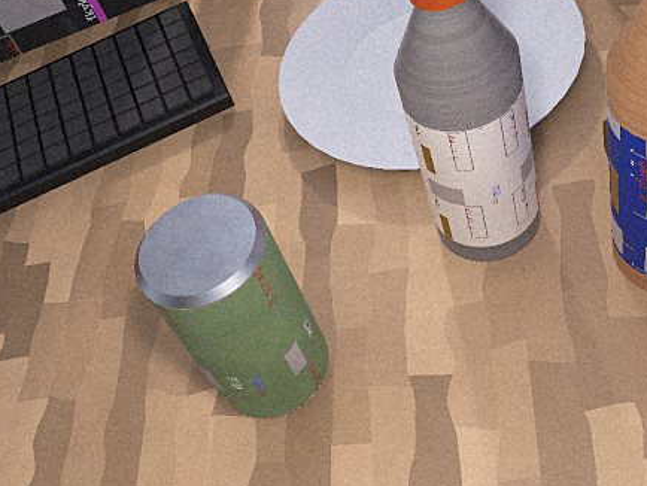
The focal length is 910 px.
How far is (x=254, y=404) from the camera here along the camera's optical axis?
48.5 cm

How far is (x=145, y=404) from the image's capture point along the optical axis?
0.528 meters

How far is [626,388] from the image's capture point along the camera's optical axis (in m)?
0.459

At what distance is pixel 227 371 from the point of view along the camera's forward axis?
45.7 cm

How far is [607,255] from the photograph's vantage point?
0.506 meters

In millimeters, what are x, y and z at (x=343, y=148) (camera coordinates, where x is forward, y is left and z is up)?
(585, -13, 61)

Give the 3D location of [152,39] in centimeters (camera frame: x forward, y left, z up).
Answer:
(70.4, 13.3, 15.9)

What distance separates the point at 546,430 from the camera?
0.457 m

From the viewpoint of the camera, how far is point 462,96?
0.421 meters

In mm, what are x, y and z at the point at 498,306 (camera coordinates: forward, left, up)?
(505, -97, -35)

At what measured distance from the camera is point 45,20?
0.749 metres

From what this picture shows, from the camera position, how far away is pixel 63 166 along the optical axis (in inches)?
25.50
